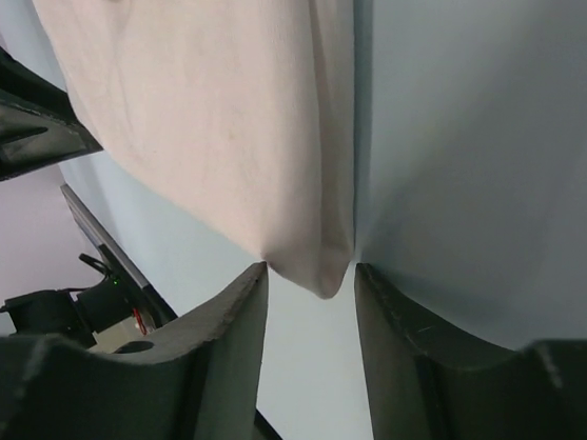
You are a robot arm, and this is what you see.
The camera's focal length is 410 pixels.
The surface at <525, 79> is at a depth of 0.08 m.
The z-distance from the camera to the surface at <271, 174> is 0.13 m.
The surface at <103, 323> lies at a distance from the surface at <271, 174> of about 0.53 m.
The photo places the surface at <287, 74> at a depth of 0.11 m.
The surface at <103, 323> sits 0.56 m from the camera.
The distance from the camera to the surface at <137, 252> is 0.50 m.
